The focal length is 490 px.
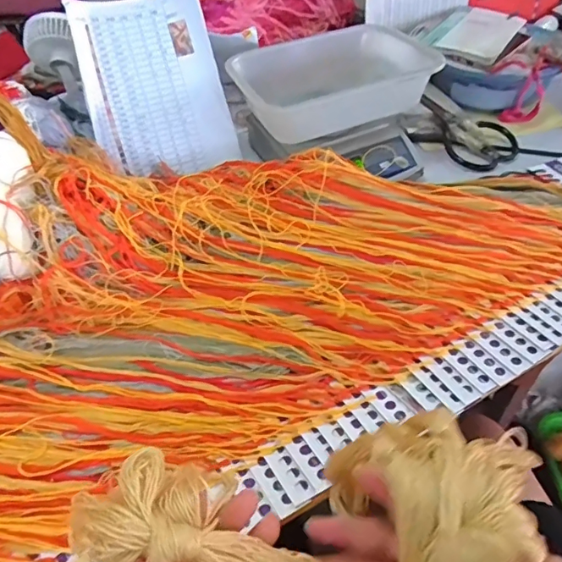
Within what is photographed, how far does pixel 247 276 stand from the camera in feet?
1.899

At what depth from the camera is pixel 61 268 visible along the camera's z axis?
0.532 meters

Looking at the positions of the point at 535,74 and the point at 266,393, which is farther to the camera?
the point at 535,74

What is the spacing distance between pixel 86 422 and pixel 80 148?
0.359m

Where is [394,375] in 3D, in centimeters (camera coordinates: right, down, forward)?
(11.5, 9.5, 49.8)

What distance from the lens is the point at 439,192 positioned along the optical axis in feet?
2.087

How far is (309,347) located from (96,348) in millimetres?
224

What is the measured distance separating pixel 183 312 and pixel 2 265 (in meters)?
0.192

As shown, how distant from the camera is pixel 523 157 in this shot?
2.412ft

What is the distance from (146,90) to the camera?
68.9 cm

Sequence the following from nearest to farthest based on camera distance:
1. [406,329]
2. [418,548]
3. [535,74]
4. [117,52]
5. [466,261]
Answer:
[418,548] < [406,329] < [466,261] < [117,52] < [535,74]

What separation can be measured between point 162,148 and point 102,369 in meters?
0.347

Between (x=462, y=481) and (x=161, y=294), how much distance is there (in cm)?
38.8

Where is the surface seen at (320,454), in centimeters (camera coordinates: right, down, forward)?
(3.6, 15.6, 44.7)

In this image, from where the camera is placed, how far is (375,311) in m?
0.542

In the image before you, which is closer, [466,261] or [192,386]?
[192,386]

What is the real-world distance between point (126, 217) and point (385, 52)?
18.63 inches

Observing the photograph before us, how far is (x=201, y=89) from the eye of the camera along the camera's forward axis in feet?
2.293

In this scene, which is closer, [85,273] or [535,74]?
[85,273]

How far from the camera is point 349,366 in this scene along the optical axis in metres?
0.506

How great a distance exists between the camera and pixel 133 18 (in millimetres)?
664

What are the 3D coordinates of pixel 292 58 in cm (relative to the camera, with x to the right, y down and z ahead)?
(1.8, -34.2, 76.1)

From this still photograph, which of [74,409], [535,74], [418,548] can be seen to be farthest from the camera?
[535,74]
